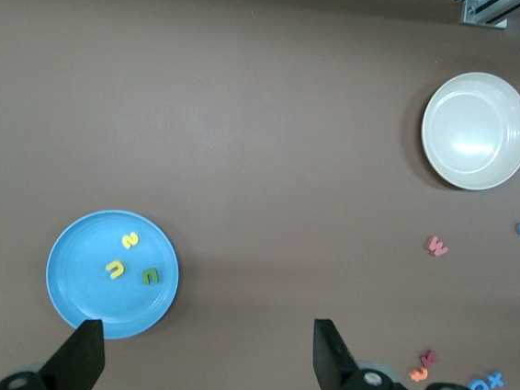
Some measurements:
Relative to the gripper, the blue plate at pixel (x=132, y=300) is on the left.
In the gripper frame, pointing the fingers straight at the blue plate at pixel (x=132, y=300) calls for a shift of 14.9 cm to the left and 14.5 cm down.
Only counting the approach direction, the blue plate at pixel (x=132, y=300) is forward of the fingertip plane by 39.0 cm.
